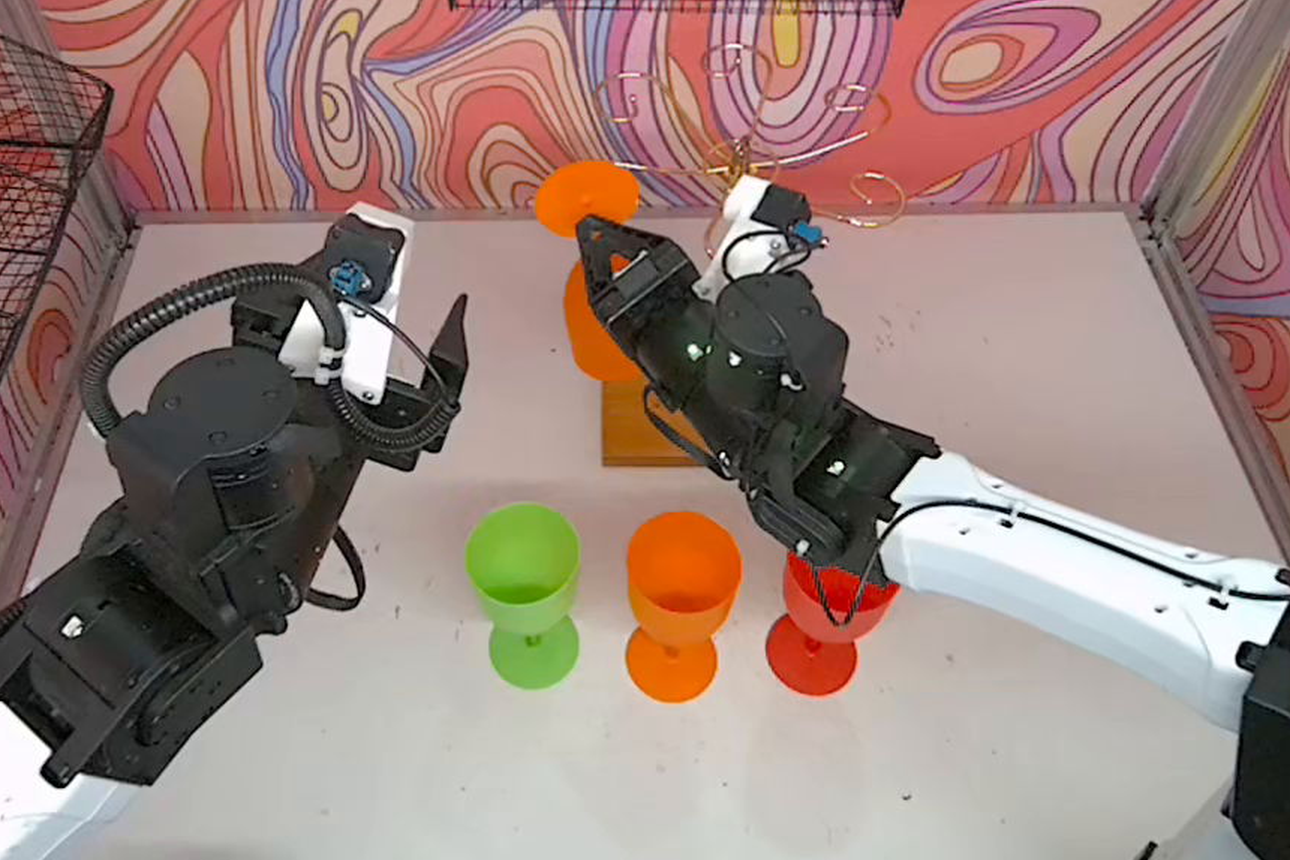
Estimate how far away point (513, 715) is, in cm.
88.3
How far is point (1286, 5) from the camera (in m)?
1.07
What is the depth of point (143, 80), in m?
1.14
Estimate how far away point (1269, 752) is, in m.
0.45
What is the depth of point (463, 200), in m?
1.26
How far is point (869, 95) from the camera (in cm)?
118.8
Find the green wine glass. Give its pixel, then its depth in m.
(528, 561), 0.838 m
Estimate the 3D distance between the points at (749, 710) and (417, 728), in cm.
26.8
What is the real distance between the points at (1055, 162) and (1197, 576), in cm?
86.0
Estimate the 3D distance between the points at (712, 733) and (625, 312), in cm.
40.2
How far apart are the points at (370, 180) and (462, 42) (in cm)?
21.2
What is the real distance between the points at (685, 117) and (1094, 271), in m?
0.49
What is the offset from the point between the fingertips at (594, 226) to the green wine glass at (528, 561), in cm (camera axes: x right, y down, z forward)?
-5.0, 24.7, 9.0
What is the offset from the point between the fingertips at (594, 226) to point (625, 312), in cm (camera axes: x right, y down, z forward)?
1.9, 5.9, -9.1
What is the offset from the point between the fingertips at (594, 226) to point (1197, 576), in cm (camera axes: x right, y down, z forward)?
26.8, 17.7, -26.0
